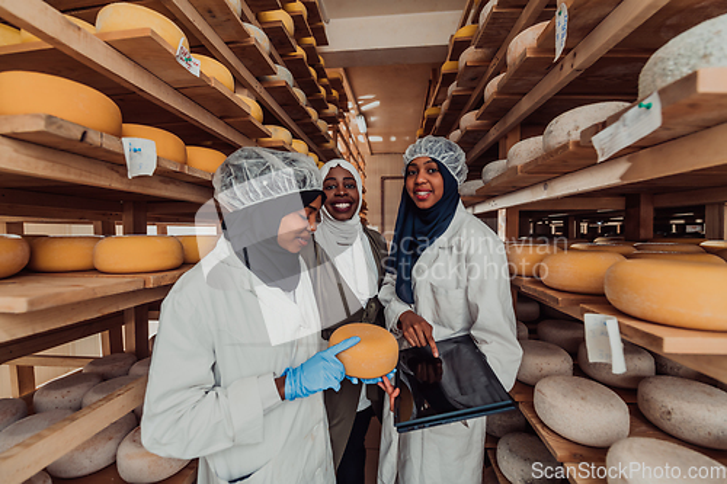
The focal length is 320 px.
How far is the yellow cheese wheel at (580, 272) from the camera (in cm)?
110.7
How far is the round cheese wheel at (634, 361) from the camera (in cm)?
136.0
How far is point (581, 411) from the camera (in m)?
1.13
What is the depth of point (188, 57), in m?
1.18
